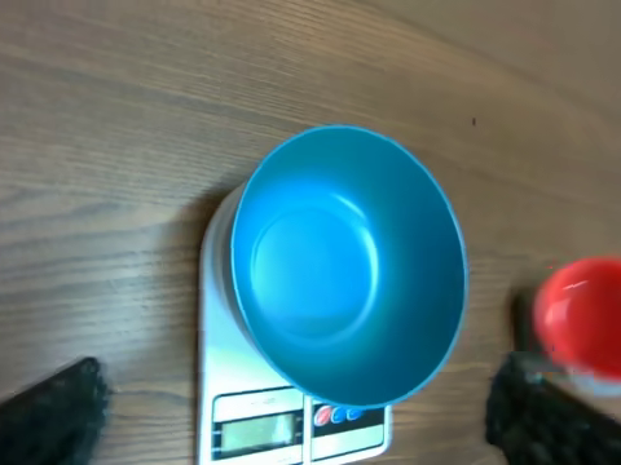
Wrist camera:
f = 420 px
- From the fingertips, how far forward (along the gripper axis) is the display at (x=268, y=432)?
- 4.9 inches
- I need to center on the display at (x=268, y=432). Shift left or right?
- left
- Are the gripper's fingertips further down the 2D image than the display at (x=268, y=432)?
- no
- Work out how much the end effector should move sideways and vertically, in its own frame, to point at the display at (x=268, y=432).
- 1.0 inches left and 6.8 inches down
